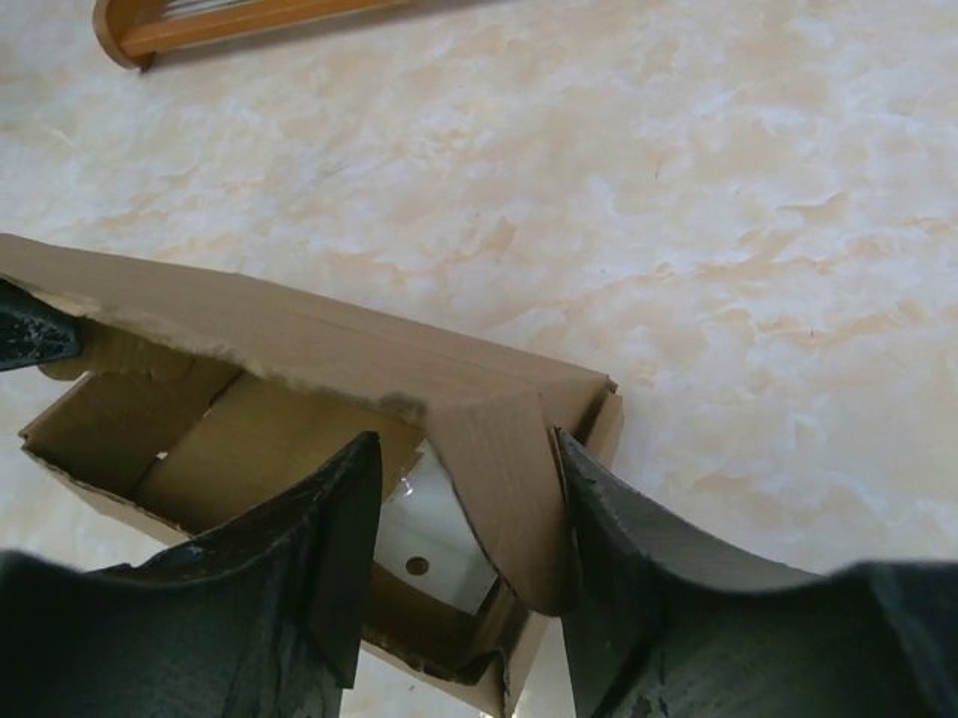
Input: Identify whether the box at 220,385 is left or right of the gripper in the image.
Output: Left!
Input: How far ahead along the tool axis is the box at 220,385 from the TCP?
Output: 8.8 cm along the approach axis.
